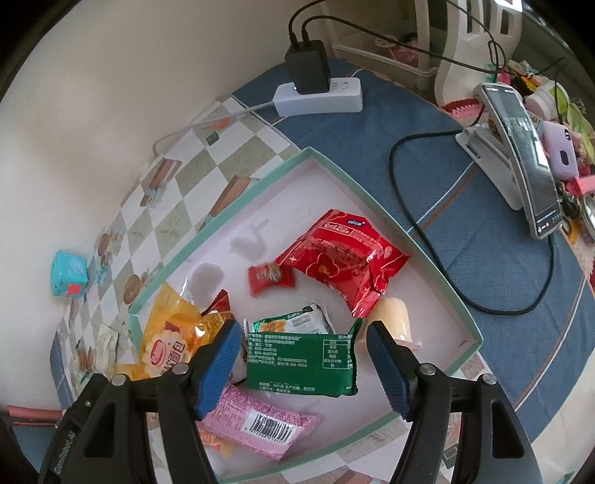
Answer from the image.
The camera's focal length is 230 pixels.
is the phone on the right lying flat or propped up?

it's propped up at an angle on a stand.

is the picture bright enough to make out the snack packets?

yes, the scene is lit well enough to see the packets clearly.

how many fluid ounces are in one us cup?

8 fluid ounces

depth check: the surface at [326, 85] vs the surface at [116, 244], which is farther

the surface at [116, 244]

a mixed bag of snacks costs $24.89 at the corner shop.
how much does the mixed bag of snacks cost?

the mixed bag of snacks costs $24.89.

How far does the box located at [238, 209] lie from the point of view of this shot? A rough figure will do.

22 cm

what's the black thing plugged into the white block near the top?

a charger

